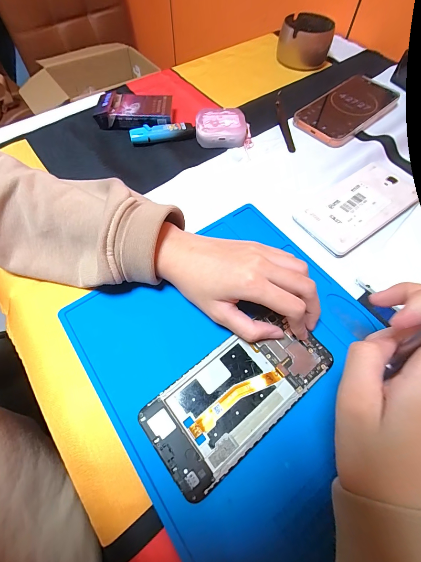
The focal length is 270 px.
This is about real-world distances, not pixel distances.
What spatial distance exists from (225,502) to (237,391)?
0.071m

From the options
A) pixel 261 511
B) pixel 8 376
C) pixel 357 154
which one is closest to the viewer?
pixel 261 511

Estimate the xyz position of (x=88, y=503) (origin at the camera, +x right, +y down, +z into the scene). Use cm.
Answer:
(-8.7, 15.8, 19.3)

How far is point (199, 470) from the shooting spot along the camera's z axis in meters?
0.185

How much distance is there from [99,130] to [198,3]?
125.3 centimetres

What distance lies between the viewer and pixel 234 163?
345 millimetres

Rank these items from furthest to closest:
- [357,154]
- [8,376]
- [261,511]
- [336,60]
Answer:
[336,60] → [8,376] → [357,154] → [261,511]

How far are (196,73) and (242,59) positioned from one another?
0.090 meters

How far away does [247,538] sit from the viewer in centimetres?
17.5

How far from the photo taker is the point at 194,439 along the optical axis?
0.196m

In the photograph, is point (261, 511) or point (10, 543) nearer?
point (261, 511)

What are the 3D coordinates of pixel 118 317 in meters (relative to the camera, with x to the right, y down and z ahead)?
(-0.083, 0.033, 0.247)

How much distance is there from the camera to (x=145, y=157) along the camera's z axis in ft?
1.171

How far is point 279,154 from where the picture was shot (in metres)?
0.358

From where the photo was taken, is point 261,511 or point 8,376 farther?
point 8,376

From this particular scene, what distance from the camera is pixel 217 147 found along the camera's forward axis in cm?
35.7

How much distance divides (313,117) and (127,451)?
0.448m

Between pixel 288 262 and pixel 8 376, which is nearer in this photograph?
pixel 288 262

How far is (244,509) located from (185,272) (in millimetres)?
172

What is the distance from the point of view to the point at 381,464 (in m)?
0.128

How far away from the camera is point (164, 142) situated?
14.28 inches

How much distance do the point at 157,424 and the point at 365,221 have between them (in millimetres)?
280

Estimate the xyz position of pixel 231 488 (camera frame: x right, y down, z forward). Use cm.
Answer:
(1.4, 14.3, 18.8)
